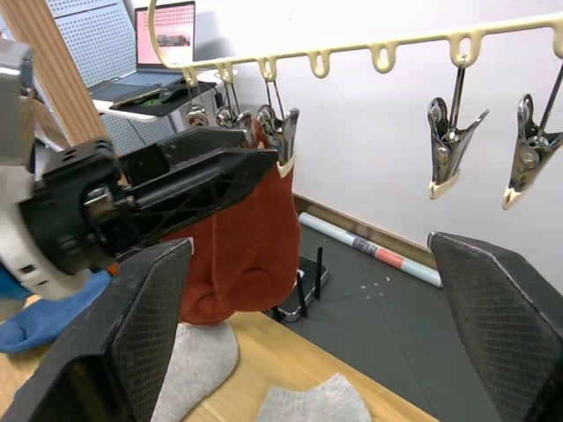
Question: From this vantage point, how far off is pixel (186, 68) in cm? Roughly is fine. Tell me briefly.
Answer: 25 cm from the camera.

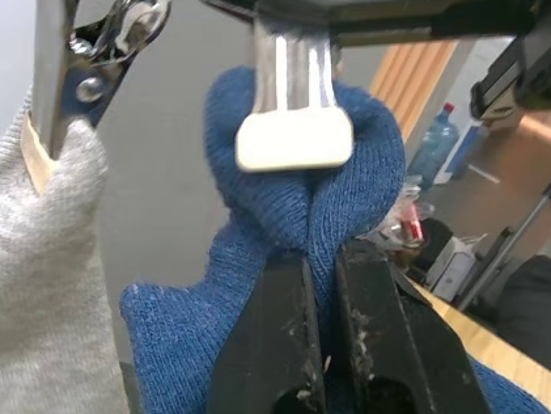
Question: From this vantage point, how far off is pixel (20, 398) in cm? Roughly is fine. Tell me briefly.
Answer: 15 cm from the camera.

